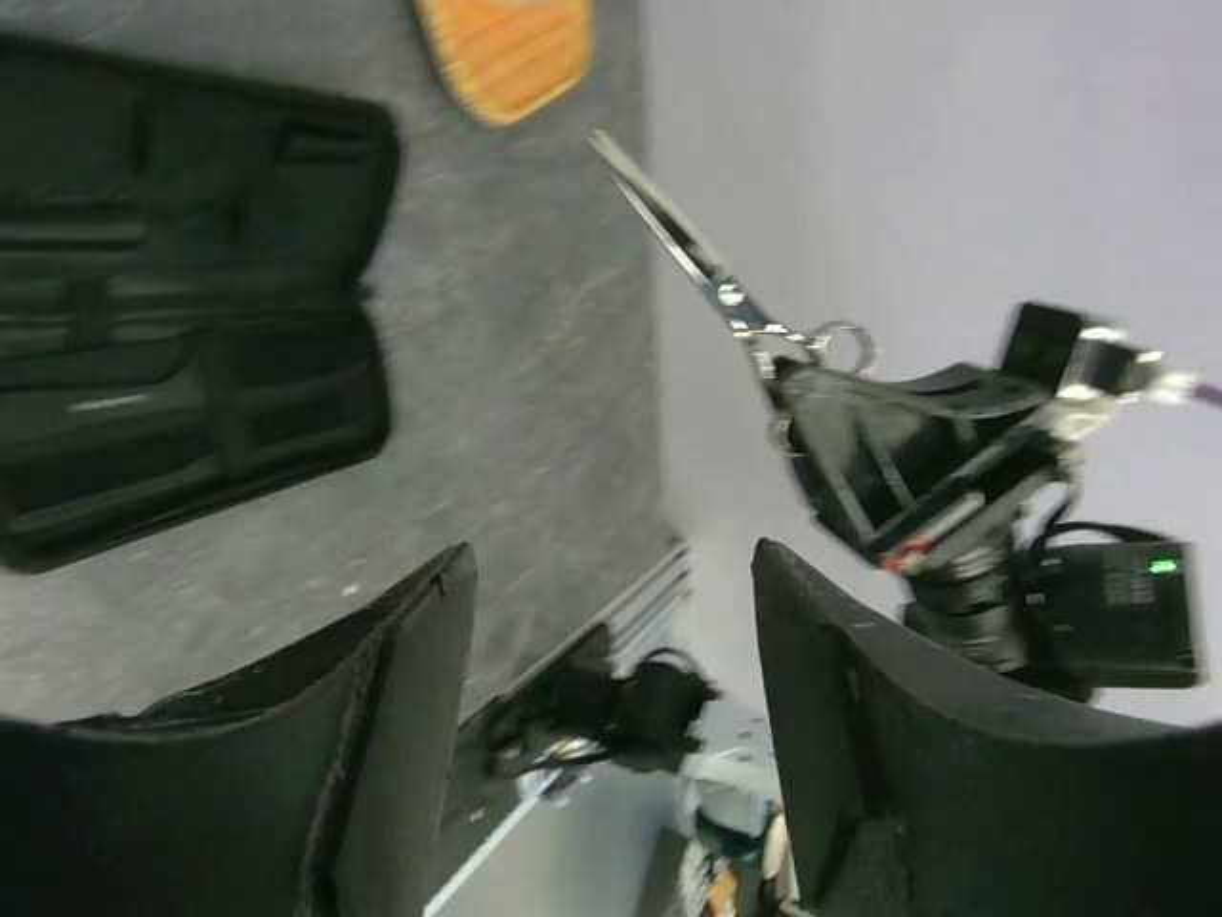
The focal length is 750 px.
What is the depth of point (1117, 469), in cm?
70.9
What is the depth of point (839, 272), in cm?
77.4
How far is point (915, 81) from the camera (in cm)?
70.0
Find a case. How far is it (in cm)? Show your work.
Pixel: (193, 218)
Opposite edges: (199, 73), (199, 514)
Span in the image = 514 - 73 = 441 px
Physical span ≈ 20.0 cm
Depth = focal length × physical span / span in the image = 750 × 20.0 / 441 = 34.0 cm
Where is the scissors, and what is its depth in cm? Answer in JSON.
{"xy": [753, 325], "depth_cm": 26.7}
